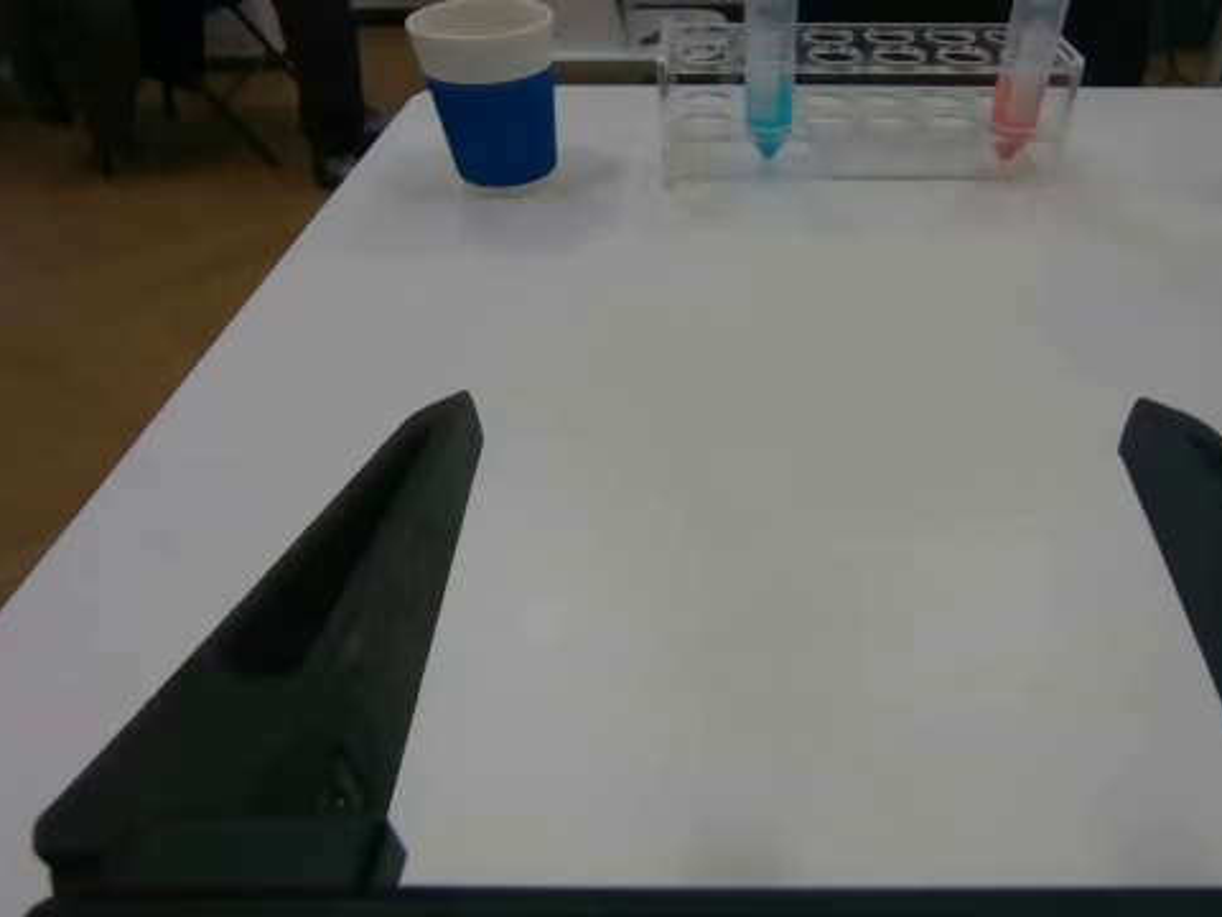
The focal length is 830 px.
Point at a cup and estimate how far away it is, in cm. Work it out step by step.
Position in the image: (482, 39)
Edge pixels: (434, 98), (553, 94)
Apparent size = sqrt((553 - 434)^2 + (98 - 94)^2) = 119 px
Physical size: about 6.4 cm
Distance = focal length * physical size / apparent size = 830 * 6.4 / 119 = 44.6 cm
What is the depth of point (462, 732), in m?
0.235
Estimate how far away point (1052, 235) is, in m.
0.450
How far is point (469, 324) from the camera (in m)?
0.384
